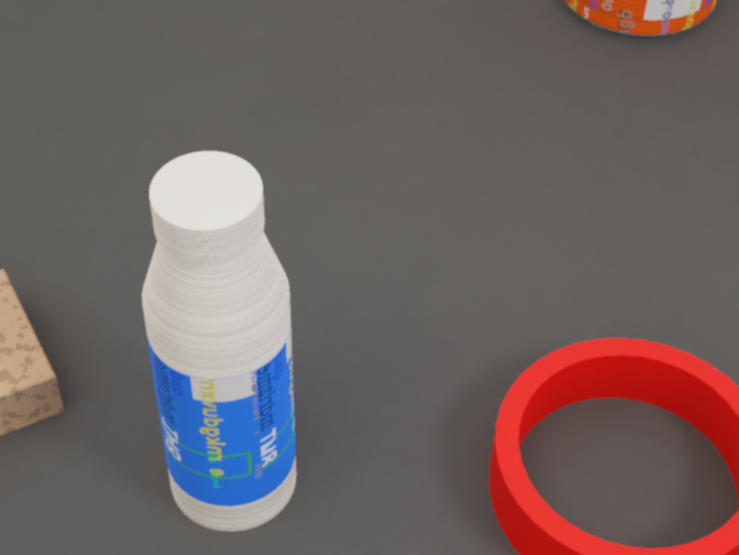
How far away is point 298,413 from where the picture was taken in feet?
1.618

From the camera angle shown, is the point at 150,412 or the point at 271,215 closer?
the point at 150,412

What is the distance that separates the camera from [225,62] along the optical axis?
62.0cm

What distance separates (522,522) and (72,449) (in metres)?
0.156

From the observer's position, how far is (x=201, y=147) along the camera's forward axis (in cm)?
58.3

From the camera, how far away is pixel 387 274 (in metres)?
0.538

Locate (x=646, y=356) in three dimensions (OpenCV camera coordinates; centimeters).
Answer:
(9.5, 2.7, 48.2)

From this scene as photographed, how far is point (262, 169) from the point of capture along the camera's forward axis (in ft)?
1.887

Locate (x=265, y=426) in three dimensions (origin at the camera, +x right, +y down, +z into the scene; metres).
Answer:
(-0.031, 0.045, 0.426)

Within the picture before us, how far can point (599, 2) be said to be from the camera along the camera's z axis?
0.626 m

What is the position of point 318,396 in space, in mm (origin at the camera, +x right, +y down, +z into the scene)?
(-18, 42, 498)

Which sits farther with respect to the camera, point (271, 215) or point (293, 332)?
point (271, 215)

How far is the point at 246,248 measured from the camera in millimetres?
376

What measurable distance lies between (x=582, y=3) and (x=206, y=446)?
0.308 metres

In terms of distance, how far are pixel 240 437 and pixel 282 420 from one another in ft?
0.052

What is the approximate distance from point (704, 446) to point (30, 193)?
279 millimetres

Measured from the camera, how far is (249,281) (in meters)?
0.384

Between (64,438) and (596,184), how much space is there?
9.28 inches

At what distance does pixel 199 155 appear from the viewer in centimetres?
38.3

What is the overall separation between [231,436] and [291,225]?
14.9 centimetres
